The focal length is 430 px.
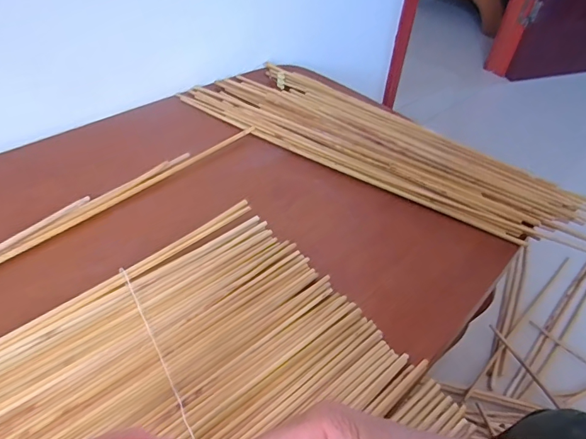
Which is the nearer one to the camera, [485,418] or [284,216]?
[284,216]

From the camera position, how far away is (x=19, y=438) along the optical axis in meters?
0.352

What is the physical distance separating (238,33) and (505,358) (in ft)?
3.222

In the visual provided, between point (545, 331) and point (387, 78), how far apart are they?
713 mm

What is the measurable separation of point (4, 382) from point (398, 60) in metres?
1.036

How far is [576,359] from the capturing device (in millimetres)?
839

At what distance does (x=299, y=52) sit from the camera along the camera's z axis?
1.139m

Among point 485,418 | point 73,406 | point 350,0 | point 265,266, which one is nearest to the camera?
point 73,406

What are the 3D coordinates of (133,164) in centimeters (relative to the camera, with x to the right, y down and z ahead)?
(-21.7, -7.5, 60.8)

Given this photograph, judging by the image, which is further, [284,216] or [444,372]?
[444,372]

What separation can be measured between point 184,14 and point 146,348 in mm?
948

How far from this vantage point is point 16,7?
41.76 inches

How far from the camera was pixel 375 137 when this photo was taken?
65.3 centimetres

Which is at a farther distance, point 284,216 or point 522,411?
point 522,411

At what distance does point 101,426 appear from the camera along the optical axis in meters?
0.360

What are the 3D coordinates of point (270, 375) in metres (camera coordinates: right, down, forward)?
(-0.020, 0.142, 0.393)

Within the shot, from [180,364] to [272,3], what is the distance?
96.5cm

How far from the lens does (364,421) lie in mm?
206

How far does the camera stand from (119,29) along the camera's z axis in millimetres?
1123

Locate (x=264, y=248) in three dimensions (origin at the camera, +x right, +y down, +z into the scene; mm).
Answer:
(-32, 34, 501)

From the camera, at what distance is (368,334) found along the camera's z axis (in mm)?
421

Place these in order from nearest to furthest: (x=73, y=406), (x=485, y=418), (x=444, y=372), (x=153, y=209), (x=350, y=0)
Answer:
(x=73, y=406)
(x=153, y=209)
(x=485, y=418)
(x=444, y=372)
(x=350, y=0)

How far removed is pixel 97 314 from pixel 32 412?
0.315 ft
